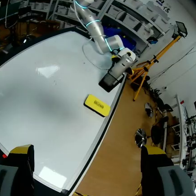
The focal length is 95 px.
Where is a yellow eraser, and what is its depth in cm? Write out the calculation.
Location: (97, 105)
Edges: (85, 98), (109, 112)
Apparent size = sqrt((109 - 85)**2 + (112 - 98)**2) = 28 px
Real size ~ 11.5 cm
Distance = focal length * real size / apparent size = 95 * 11.5 / 28 = 39.0 cm
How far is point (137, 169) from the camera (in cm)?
120.3
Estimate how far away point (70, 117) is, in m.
0.348
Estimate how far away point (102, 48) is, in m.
0.510
